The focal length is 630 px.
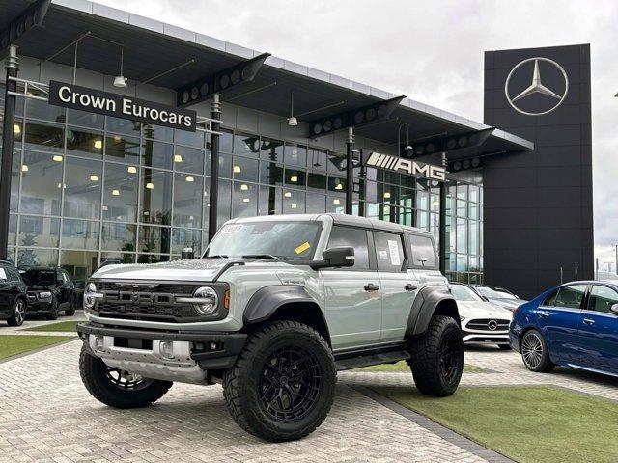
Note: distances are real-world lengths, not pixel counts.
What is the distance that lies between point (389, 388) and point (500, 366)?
142 inches

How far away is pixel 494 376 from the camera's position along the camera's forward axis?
31.9ft

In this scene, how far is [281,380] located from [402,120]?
2617 cm

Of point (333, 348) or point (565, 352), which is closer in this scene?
point (333, 348)

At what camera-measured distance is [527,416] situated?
22.2 ft

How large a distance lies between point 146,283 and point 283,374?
4.68 feet

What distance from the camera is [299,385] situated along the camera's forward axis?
5.49m

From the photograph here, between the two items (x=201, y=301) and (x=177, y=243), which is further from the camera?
(x=177, y=243)

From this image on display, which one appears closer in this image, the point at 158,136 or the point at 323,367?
the point at 323,367

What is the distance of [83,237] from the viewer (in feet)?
77.8

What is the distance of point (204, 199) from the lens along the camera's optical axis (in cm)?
2723

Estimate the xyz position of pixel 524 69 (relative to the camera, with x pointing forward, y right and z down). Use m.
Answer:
(37.75, 12.98, -9.73)

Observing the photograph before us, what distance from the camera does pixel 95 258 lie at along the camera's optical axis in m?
23.9

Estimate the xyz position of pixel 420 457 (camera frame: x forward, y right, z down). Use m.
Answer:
(5.03, 0.89, 1.81)

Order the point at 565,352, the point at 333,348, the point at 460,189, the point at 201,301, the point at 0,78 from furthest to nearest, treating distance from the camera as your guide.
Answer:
the point at 460,189, the point at 0,78, the point at 565,352, the point at 333,348, the point at 201,301

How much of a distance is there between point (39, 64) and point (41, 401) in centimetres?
1901

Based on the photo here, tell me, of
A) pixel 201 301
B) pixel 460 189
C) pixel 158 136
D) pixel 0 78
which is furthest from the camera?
pixel 460 189

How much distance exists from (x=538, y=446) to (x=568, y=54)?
120ft

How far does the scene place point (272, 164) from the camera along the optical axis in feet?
96.8

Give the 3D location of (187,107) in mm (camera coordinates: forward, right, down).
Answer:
(26297, -5076, -5197)

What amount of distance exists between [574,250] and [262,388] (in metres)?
34.8

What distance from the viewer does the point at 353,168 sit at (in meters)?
32.9

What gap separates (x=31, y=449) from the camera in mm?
5086
